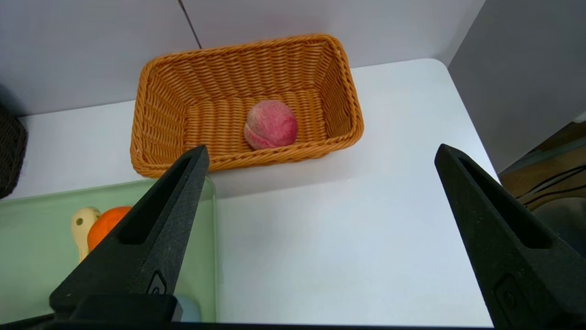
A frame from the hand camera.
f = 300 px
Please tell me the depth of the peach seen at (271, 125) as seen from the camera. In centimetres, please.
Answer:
That's 38.4 centimetres.
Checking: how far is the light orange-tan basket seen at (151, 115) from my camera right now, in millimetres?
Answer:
It's about 411 millimetres away.
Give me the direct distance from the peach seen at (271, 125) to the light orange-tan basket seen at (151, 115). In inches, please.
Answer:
My estimate is 6.8 inches.
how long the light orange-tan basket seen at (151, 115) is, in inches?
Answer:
11.7 inches.
